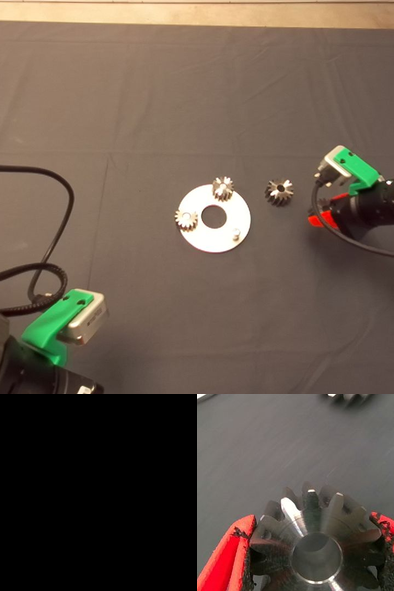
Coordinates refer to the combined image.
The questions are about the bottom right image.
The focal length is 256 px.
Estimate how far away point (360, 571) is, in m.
0.079
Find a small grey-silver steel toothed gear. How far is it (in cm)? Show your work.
Pixel: (316, 556)
Opposite edges: (257, 525), (377, 585)
Size in the image = √((377 − 257)² + (585 − 525)²) = 134 px
Actual size ≈ 4.3 cm
Distance from the camera = focal length × actual size ÷ size in the image = 256 × 4.3 ÷ 134 = 8.2 cm
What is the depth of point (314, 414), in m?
0.183
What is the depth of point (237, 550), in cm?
7.6
